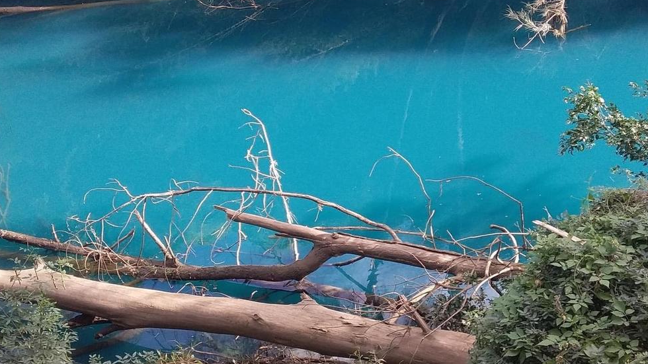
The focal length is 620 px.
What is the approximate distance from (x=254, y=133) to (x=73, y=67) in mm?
2825

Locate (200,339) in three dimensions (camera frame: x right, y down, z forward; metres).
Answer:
(-0.72, 0.93, 3.69)

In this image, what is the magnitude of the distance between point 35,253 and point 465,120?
347 cm

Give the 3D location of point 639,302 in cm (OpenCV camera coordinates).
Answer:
(91, 35, 176)

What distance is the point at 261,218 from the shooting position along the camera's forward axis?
3571mm

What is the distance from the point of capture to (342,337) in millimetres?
3030

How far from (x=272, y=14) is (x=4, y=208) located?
167 inches

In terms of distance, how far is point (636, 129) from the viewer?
3.06m

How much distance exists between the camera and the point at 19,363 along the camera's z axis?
108 inches

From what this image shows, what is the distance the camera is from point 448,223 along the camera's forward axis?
4.22m

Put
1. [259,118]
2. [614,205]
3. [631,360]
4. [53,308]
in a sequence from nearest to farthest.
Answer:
1. [631,360]
2. [614,205]
3. [53,308]
4. [259,118]

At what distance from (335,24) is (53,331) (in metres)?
5.43

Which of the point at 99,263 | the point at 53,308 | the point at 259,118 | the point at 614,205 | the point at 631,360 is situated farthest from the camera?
the point at 259,118

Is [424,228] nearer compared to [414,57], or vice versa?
[424,228]

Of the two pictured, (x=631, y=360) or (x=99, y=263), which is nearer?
(x=631, y=360)

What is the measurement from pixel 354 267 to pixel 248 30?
4477 mm

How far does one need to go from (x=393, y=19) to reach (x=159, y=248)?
4292mm

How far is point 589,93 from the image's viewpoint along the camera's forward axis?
312 centimetres

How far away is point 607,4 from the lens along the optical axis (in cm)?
681

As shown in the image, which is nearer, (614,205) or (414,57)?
(614,205)

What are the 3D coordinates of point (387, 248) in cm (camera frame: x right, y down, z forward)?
(34, 36, 330)

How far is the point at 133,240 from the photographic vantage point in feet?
14.7

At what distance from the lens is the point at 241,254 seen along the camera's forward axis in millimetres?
4288
